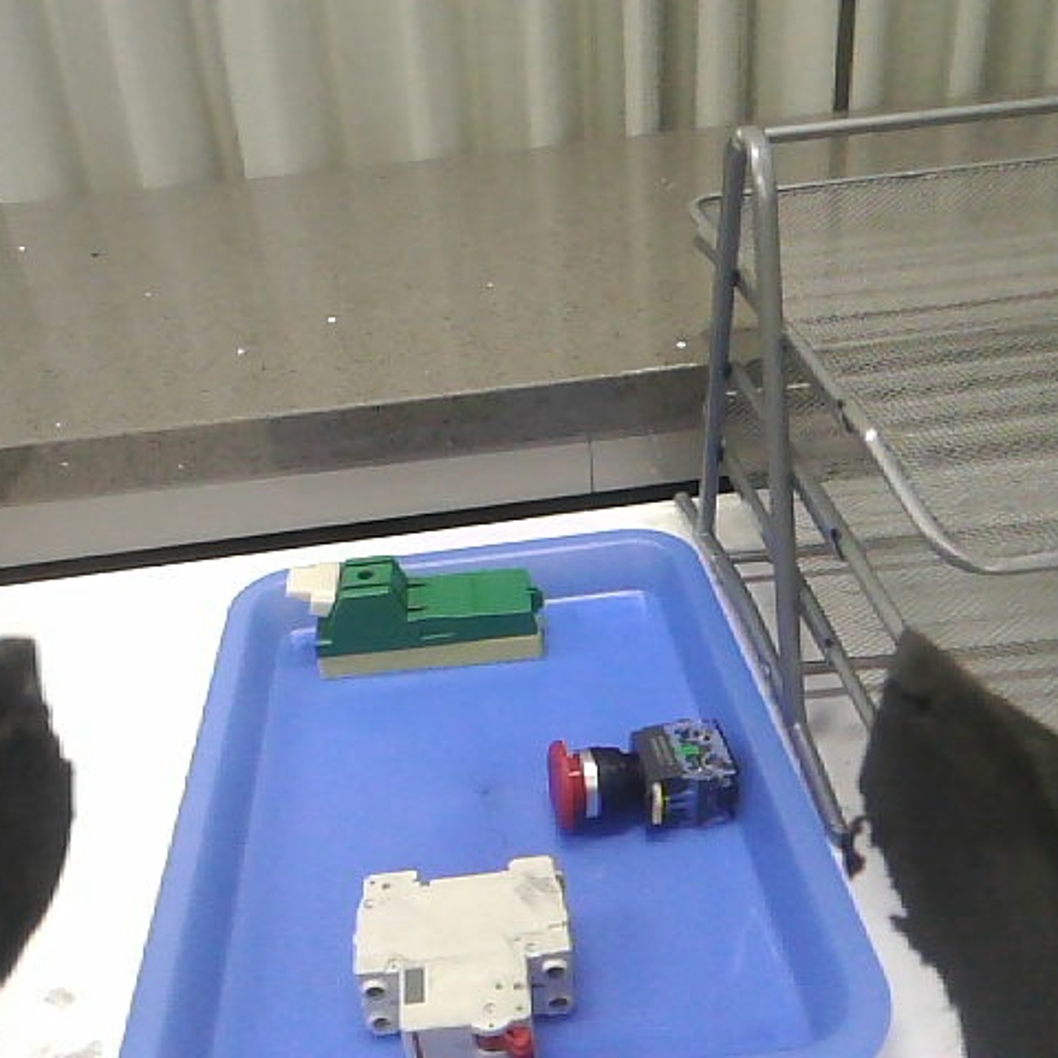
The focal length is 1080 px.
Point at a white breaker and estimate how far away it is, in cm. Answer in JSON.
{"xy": [455, 953], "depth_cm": 38.0}
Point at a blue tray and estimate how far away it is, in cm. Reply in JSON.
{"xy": [250, 772], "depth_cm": 51.1}
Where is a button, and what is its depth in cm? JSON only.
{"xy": [640, 781], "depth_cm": 45.7}
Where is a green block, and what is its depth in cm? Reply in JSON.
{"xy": [428, 616], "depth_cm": 56.1}
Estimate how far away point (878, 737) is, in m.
0.10
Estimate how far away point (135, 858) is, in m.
0.48
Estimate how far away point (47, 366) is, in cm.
75.2
